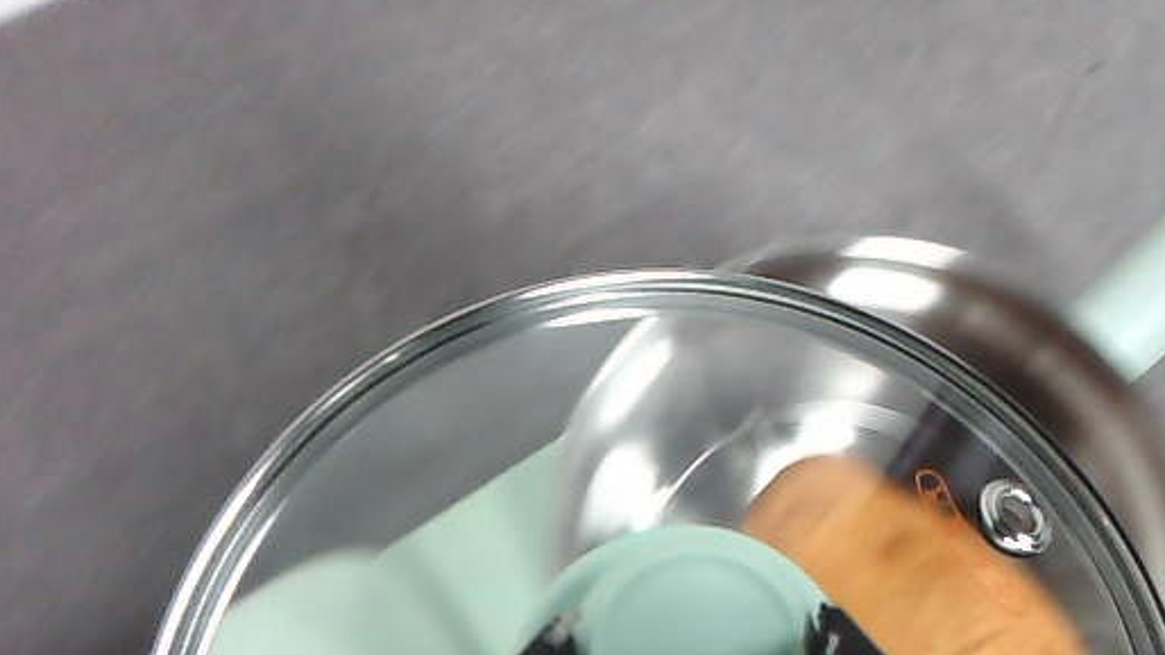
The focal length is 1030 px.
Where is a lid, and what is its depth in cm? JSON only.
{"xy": [513, 515], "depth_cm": 31.2}
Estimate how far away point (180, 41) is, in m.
0.45
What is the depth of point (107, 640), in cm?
34.8
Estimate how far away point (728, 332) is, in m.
0.19
